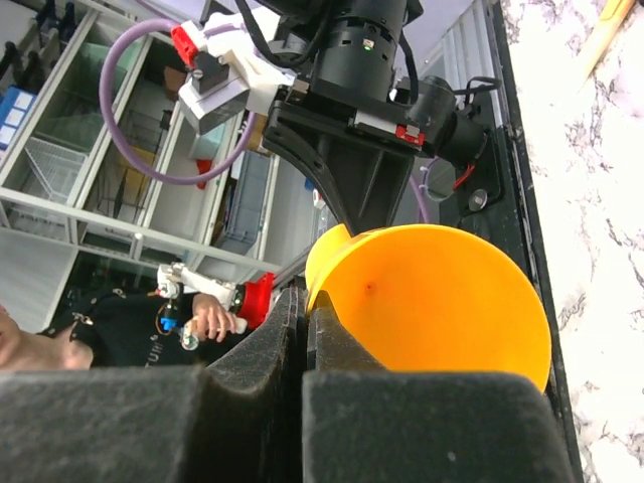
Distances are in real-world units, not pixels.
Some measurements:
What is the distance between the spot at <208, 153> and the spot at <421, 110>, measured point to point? 231.8 cm
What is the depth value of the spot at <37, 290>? 225.0 cm
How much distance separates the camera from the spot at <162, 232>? 204.5 cm
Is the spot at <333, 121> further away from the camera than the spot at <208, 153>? No
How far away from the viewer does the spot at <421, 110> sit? 47.5 cm
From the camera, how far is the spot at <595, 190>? 38.6 cm
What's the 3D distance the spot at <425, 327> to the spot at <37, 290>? 268.9 cm
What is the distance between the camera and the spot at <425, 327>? 18.3 cm
